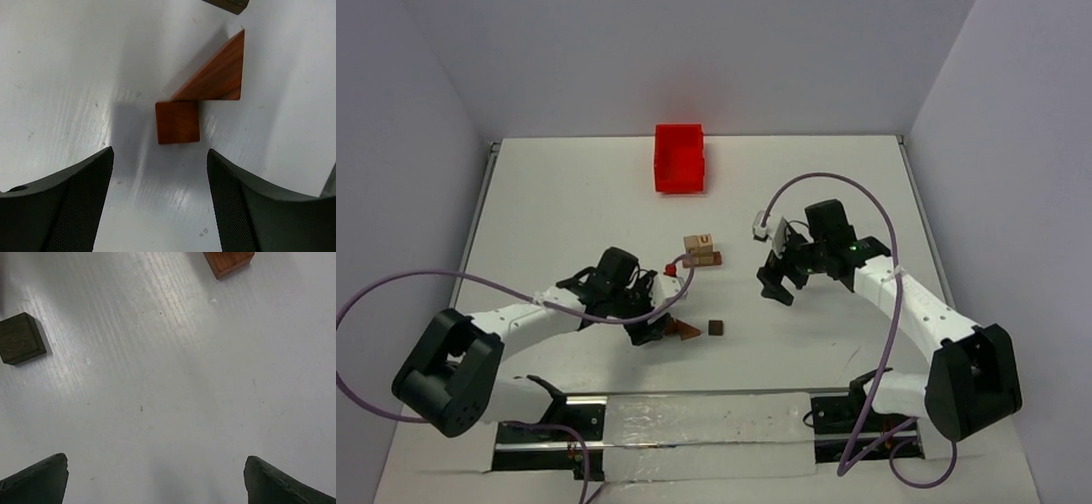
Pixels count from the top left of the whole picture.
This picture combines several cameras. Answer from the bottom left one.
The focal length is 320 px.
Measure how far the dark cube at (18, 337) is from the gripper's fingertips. 6.1 in.
